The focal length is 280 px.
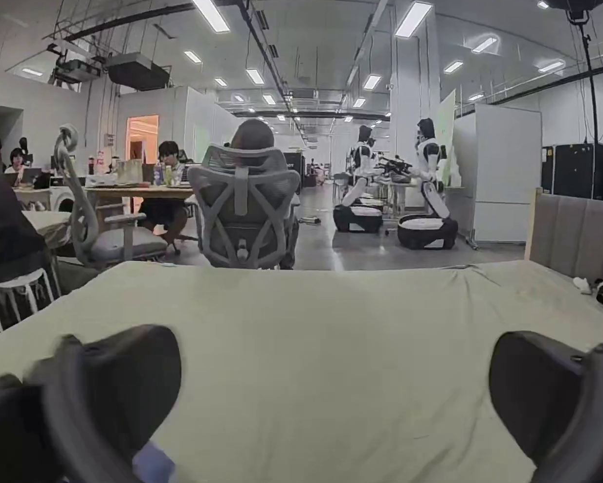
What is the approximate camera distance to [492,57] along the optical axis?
5.19 m

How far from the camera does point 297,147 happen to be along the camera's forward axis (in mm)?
7689

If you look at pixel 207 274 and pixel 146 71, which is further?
pixel 146 71

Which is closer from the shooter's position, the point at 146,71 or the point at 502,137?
the point at 502,137

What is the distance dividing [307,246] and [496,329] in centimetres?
270.2

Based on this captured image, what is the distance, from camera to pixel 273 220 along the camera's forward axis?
139.5 cm

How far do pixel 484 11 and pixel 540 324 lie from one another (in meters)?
7.29

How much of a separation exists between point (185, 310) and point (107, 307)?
10.73 inches

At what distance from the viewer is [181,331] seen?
694 millimetres

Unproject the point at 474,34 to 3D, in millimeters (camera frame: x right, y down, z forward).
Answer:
(4356, -5220, 4786)

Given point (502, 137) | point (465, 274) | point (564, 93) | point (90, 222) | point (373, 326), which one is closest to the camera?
point (373, 326)

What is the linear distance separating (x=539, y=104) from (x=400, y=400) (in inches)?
345.90

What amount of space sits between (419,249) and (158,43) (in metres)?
7.94

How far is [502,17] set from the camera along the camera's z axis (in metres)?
3.87

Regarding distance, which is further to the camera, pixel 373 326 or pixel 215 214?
pixel 215 214

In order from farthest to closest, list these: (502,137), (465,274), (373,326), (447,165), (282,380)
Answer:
(447,165) → (502,137) → (465,274) → (373,326) → (282,380)

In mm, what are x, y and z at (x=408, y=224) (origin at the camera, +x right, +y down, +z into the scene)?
(1219, -171, 3019)

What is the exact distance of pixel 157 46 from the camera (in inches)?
224.96

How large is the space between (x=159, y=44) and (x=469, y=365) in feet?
28.23

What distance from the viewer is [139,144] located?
21.058ft

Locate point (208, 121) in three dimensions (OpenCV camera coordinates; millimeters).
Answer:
(-2608, -3133, 6820)

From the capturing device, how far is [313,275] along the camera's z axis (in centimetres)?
111.3

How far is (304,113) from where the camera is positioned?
7.30 m
